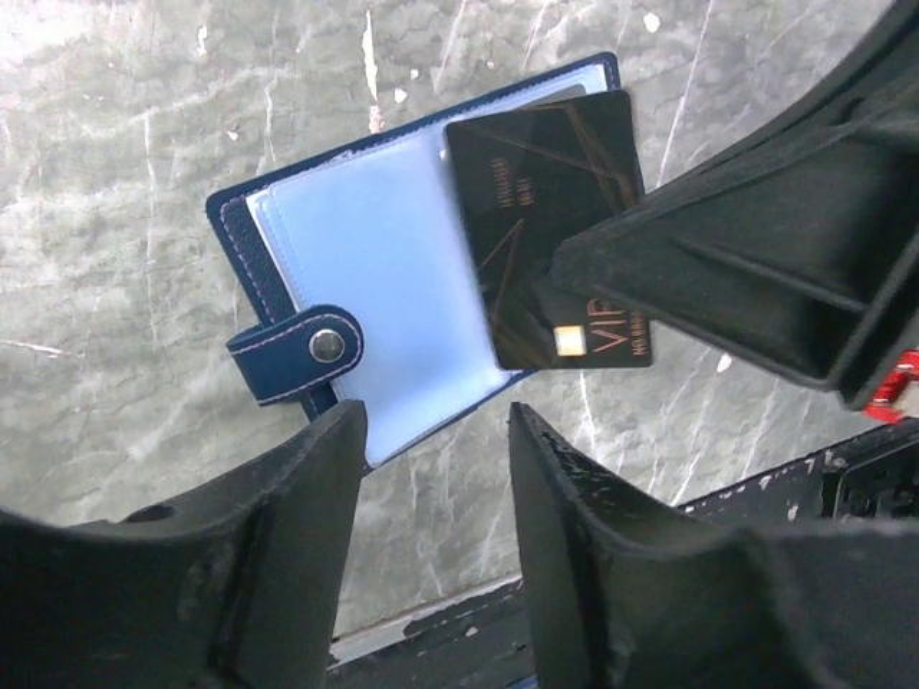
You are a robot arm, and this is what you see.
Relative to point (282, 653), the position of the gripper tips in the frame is higher.
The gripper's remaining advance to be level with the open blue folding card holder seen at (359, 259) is 54mm.
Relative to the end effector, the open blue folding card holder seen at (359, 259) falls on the left.
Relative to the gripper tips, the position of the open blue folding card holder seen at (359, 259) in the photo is higher.
